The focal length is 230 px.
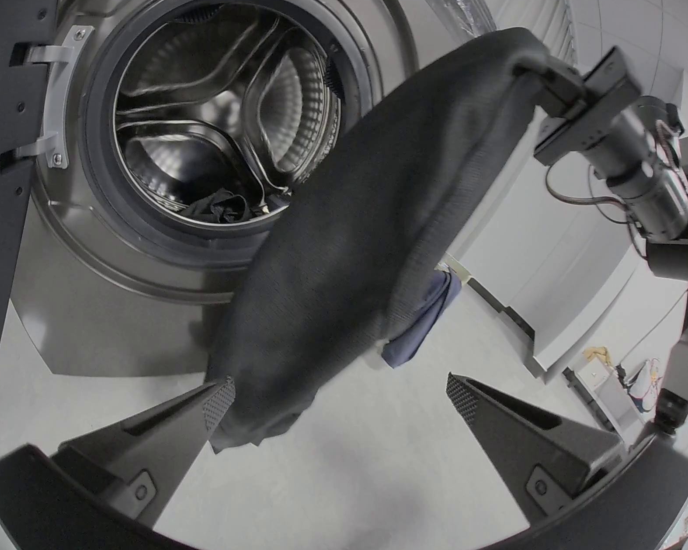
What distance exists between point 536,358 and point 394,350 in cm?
146.5

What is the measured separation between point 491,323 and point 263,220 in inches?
76.70

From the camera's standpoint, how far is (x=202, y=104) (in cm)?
32.2

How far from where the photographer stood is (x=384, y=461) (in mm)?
451

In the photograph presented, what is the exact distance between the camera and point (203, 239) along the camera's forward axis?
0.909 ft

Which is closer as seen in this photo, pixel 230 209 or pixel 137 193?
pixel 137 193

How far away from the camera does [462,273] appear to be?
0.872 meters

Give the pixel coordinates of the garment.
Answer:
(372, 228)

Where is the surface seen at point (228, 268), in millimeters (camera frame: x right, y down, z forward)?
(-156, -9, 285)

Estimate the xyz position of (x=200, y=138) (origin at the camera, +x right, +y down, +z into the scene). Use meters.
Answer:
(-0.295, -0.281, 0.370)

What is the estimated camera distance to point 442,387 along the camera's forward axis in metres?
0.775

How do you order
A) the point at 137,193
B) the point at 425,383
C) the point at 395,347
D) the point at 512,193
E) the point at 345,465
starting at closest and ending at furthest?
the point at 137,193
the point at 345,465
the point at 395,347
the point at 425,383
the point at 512,193

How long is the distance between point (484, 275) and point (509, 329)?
0.595 m

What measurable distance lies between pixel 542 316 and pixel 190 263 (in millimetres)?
2763

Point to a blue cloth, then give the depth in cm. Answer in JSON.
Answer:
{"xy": [424, 311], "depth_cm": 62.8}

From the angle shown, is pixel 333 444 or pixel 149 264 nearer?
pixel 149 264

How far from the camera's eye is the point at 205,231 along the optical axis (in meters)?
0.292

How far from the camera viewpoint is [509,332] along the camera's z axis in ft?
5.725

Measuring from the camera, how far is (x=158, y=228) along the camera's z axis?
0.702ft
